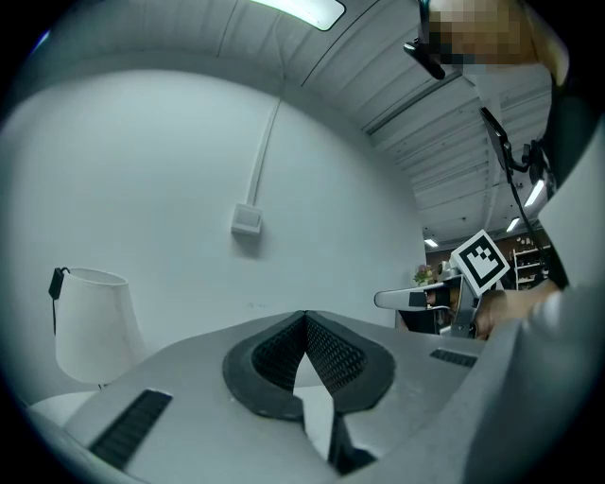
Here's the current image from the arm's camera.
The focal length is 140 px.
Q: camera to the spot at pixel (192, 196) distance pls
(Unit: inches) Reply in plain English.
A: 14.8 in, roughly.
Q: how far away is the spot at pixel (407, 224) from the camera in this shot
(Unit: inches) Reply in plain English.
A: I'd say 49.2 in.
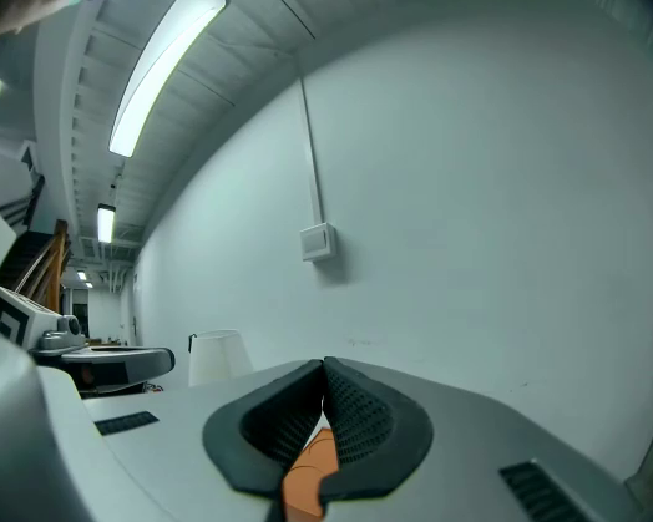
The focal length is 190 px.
Q: camera to the spot at pixel (248, 330) distance pls
(Unit: inches) Reply in plain English.
A: 25.7 in, roughly.
Q: how far away is the spot at pixel (216, 359) from the camera in this shot
(Unit: inches) Reply in plain English.
A: I'd say 16.9 in.
